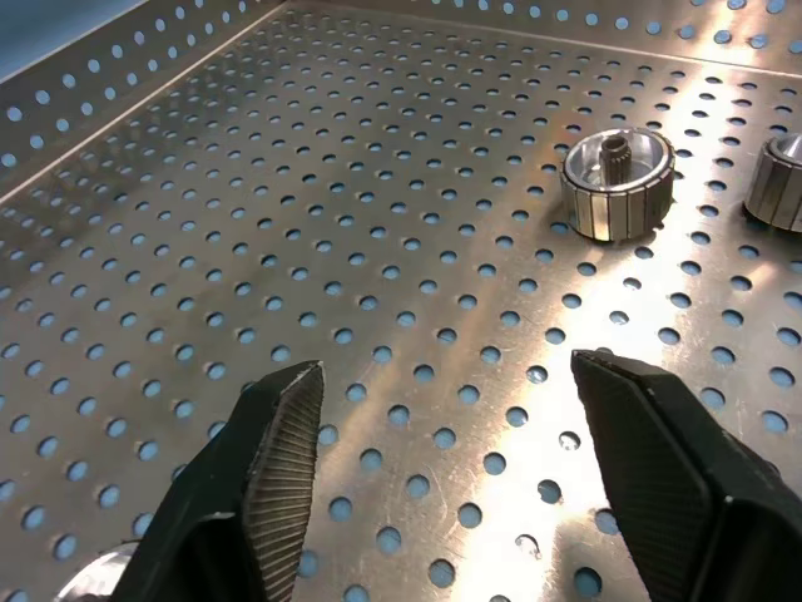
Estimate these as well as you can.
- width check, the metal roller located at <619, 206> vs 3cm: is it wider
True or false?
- True.
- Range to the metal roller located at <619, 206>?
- 19.1cm.
